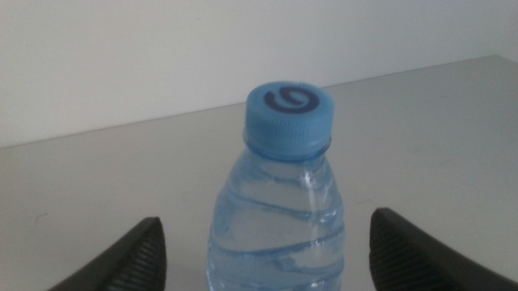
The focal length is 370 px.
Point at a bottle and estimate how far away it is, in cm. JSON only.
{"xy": [290, 258], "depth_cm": 27.3}
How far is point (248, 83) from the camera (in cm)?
45.8
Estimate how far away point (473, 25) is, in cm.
58.0
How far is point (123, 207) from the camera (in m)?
0.308
